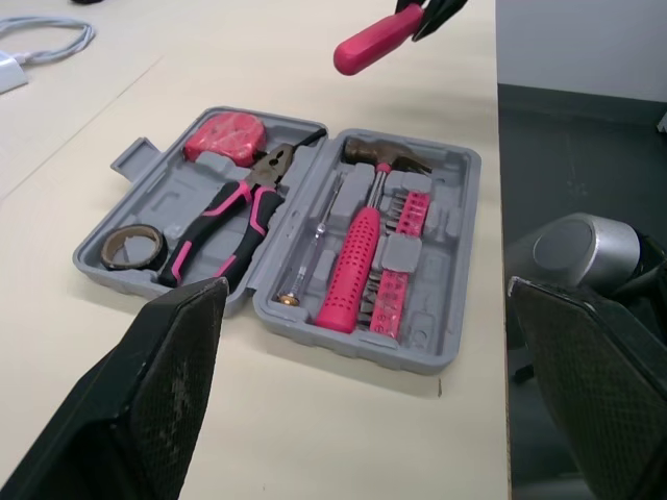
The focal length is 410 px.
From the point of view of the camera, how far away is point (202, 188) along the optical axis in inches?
12.46

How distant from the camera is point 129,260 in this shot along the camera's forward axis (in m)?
0.270

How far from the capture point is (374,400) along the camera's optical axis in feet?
0.718

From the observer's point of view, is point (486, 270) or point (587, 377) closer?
point (587, 377)

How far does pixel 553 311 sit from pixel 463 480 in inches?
5.93

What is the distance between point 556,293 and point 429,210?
0.214 metres

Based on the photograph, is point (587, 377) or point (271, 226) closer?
point (587, 377)

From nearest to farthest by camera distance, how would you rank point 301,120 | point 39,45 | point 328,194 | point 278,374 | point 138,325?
point 138,325
point 278,374
point 328,194
point 301,120
point 39,45

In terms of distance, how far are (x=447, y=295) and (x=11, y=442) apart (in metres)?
0.249

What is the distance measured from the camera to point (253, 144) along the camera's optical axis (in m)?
0.337

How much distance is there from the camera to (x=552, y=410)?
0.275 ft

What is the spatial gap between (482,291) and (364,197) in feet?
0.344

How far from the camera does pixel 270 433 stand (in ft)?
0.682

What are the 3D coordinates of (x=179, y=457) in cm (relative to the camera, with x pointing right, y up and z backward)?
(-2.7, -3.6, -6.9)

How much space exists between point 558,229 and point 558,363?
342 mm

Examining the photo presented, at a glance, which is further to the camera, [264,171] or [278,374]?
[264,171]

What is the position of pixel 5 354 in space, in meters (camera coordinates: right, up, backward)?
(-0.195, -0.062, -0.237)

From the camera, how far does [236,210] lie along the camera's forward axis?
29.8 centimetres

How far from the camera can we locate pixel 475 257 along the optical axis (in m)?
0.283

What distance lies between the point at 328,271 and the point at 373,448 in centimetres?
10.6

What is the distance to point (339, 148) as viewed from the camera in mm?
332

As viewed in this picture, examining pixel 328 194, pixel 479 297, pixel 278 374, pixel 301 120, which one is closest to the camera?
pixel 278 374

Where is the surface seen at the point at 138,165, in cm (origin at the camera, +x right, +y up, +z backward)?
(-15.4, 6.5, -31.4)
